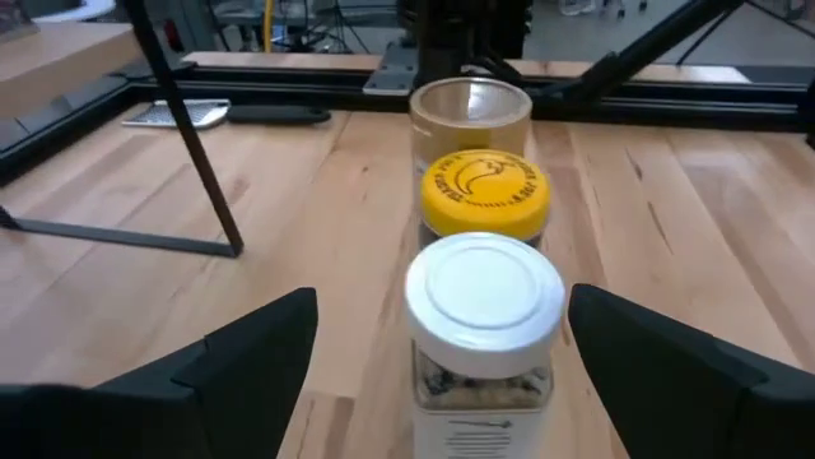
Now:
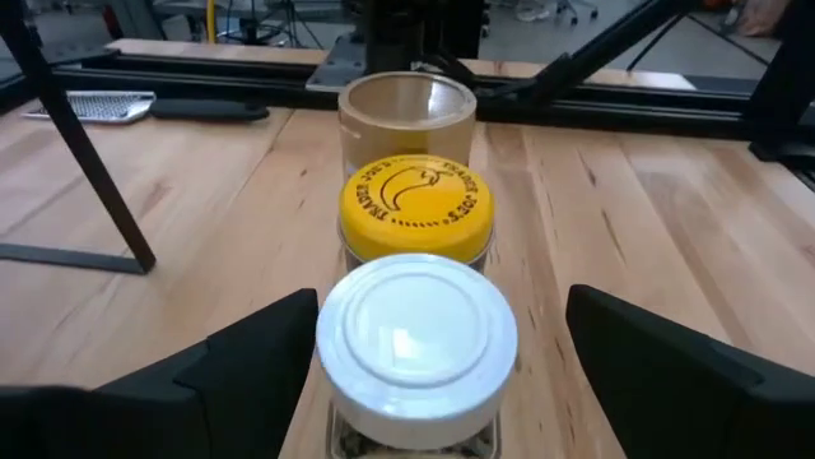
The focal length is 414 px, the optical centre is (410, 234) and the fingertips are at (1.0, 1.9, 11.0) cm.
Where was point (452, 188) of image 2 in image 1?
[515, 176]
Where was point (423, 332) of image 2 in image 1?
[488, 291]
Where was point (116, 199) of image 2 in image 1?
[217, 191]
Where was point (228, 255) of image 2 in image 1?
[304, 242]
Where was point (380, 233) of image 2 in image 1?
[457, 212]
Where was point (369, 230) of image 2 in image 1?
[448, 209]
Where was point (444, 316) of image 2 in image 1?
[505, 282]
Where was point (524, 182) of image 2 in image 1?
[570, 177]
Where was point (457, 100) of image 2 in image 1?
[514, 101]
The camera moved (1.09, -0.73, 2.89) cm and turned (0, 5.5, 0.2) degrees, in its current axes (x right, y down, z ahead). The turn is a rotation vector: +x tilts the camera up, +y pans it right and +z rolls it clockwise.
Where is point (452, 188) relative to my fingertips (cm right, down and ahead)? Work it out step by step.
Same point in image 1: (515, 176)
Lens distortion: small
Corrected for the turn = (515, 176) rotated by (0, -5.5, -0.2) degrees = (473, 177)
Disparity in x = 473 - 452 = 21 px
Pixels from centre = 473 - 410 = 63 px
Depth = (focal length · move right - pixels from centre · move ahead) / disparity = (414 · 1.09 - 63 · 2.89) / 21 = (451.26 - 182.07) / 21 = 269.19 / 21 = 12.8 cm
Right of the camera = (x - centre x) · depth / focal length = (452 - 410) · 12.8 / 414 = 1.3 cm
Down from the camera = (y - centre y) · depth / focal length = (188 - 234) · 12.8 / 414 = -1.4 cm
Offset = (right, down, depth) - fingertips = (1.3, -1.4, 12.8) - (1.0, 1.9, 11.0) = (0.3, -3.3, 1.8) cm
Would closing now pinch that exact spot? no
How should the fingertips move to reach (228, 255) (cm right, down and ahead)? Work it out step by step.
Same point in image 1: (304, 242)
Lens distortion: small
Corrected for the turn = (304, 242) rotated by (0, -5.5, -0.2) degrees = (260, 243)
Disparity in x = 260 - 228 = 32 px
Pixels from centre = 260 - 410 = -150 px
Depth = (focal length · move right - pixels from centre · move ahead) / disparity = (414 · 1.09 - (-150) · 2.89) / 32 = (451.26 - (-433.5)) / 32 = 884.76 / 32 = 27.6 cm
Right of the camera ≈ -12.3 cm
Down from the camera ≈ 1.5 cm
Offset = (right, down, depth) - fingertips = (-12.3, 1.5, 27.6) - (1.0, 1.9, 11.0) = (-13.3, -0.4, 16.6) cm
Would closing now pinch that exact spot? no
